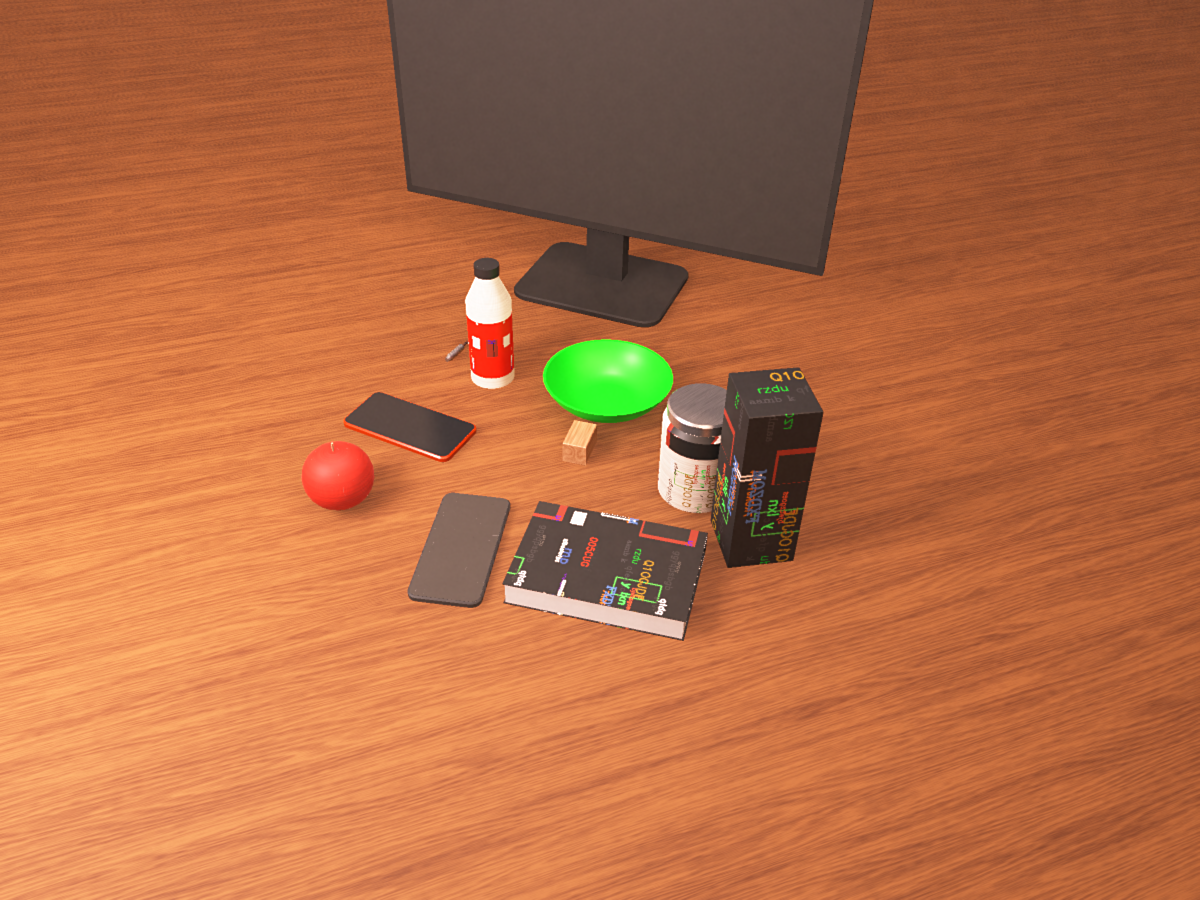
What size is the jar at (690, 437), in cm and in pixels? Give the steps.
Real span ≈ 13.5 cm
Edge pixels: (681, 509), (697, 384)
Span in pixels = √((697 - 681)² + (509 - 384)²) = 126 px
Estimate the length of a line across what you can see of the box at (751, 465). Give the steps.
Real span ≈ 9.1 cm
Edge pixels: (718, 461), (810, 473)
Span in pixels = √((810 - 718)² + (473 - 461)²) = 93 px
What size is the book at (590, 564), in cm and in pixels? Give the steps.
Real span ≈ 18.1 cm
Edge pixels: (517, 549), (696, 587)
Span in pixels = √((696 - 517)² + (587 - 549)²) = 183 px
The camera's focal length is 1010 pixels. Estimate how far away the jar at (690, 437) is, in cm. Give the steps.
Depth = focal length · real span / span in pixels = 1010 · 13.5 / 126 = 108.2 cm
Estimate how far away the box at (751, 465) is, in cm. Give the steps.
Depth = focal length · real span / span in pixels = 1010 · 9.1 / 93 = 98.8 cm
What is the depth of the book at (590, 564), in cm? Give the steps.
Depth = focal length · real span / span in pixels = 1010 · 18.1 / 183 = 99.9 cm
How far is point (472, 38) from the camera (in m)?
1.302
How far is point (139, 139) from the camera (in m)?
1.822
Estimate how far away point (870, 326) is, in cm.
139.1
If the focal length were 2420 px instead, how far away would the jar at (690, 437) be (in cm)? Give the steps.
Depth = focal length · real span / span in pixels = 2420 · 13.5 / 126 = 259.3 cm
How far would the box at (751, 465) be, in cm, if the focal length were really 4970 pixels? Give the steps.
Depth = focal length · real span / span in pixels = 4970 · 9.1 / 93 = 486.3 cm
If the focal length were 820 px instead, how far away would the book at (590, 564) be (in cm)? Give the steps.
Depth = focal length · real span / span in pixels = 820 · 18.1 / 183 = 81.1 cm
